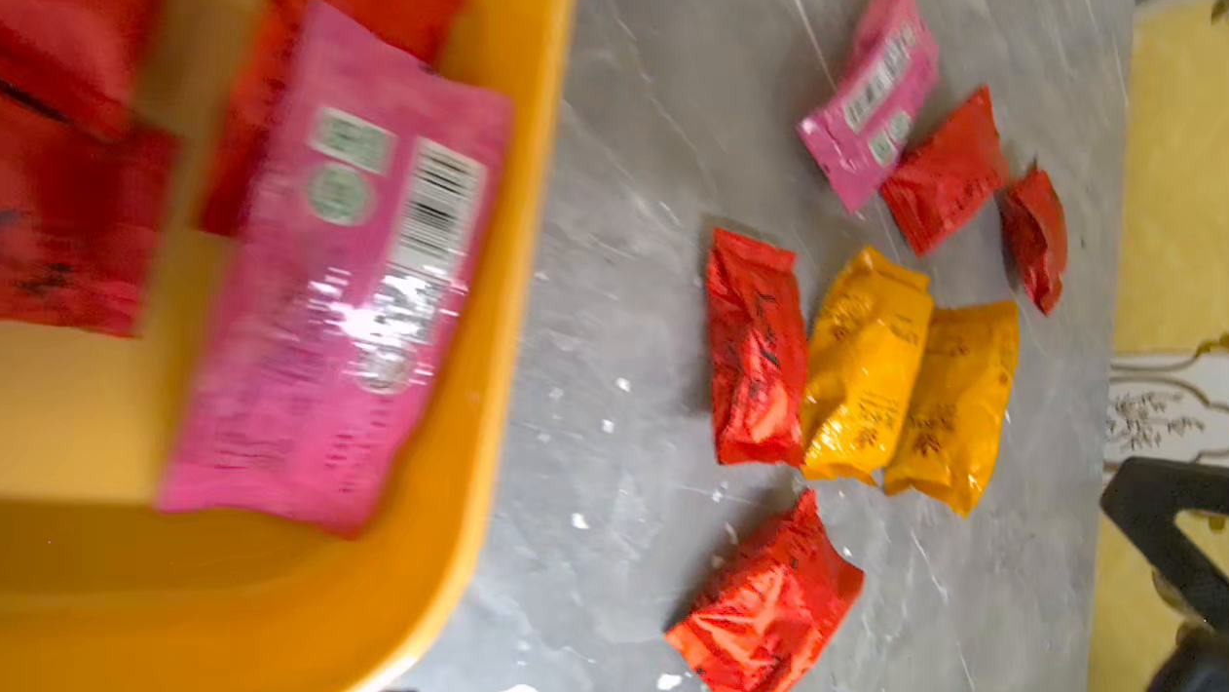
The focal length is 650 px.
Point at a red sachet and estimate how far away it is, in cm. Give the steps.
Location: (760, 626)
Edge pixels: (706, 684), (831, 545)
Size in the image = sqrt((831 - 706)^2 + (684 - 545)^2) = 187 px
Actual size: about 8.5 cm
Depth = focal length * actual size / size in the image = 650 * 8.5 / 187 = 29.5 cm
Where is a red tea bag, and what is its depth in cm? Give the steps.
Location: (954, 171)
Edge pixels: (898, 225), (997, 131)
Size in the image = sqrt((997 - 898)^2 + (225 - 131)^2) = 137 px
Actual size: about 8.2 cm
Depth = focal length * actual size / size in the image = 650 * 8.2 / 137 = 38.9 cm
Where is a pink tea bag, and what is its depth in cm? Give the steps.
Location: (377, 178)
Edge pixels: (277, 514), (413, 57)
Size in the image = sqrt((413 - 277)^2 + (514 - 57)^2) = 477 px
Actual size: about 12.9 cm
Depth = focal length * actual size / size in the image = 650 * 12.9 / 477 = 17.6 cm
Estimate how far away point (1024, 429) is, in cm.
50.0
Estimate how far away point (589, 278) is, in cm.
27.2
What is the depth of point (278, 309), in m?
0.16
